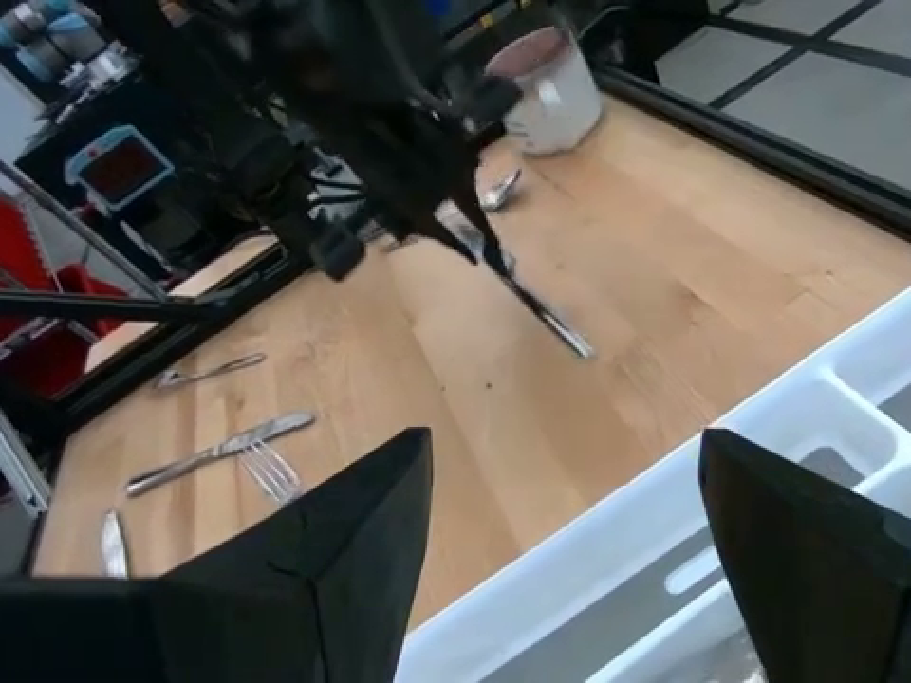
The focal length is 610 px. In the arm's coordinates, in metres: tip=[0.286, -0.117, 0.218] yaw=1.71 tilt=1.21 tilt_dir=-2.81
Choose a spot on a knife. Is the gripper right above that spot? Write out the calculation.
Knife: at (528, 302)
Where the gripper would land: below the picture
Error right in the picture ≈ -0.098 m
Error up in the picture ≈ 0.308 m
Picture right, in the arm's axes = (cos(yaw), sin(yaw)) = (cos(1.71), sin(1.71)) = (-0.139, 0.990)
Picture up, in the arm's axes = (-sin(yaw), cos(yaw)) = (-0.990, -0.139)
Move = error right × picture right + error up × picture up = -0.098 × (-0.139, 0.990) + 0.308 × (-0.990, -0.139) = (-0.291, -0.140) m
New position = tip + move = (0.286, -0.117) + (-0.291, -0.140) = (-0.005, -0.257) m
Length of the move = √((-0.291)² + (-0.140)²) = 0.323 m
Lined up (within 0.02 m)? 0.323 ≥ 0.02, so no
